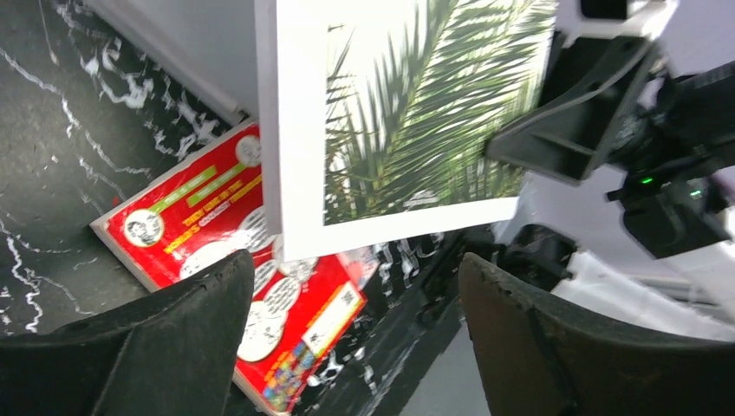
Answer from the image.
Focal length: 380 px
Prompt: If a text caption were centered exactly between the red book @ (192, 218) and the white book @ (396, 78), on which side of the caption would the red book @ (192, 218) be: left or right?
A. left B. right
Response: A.

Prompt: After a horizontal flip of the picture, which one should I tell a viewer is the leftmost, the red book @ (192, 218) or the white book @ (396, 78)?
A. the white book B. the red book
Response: A.

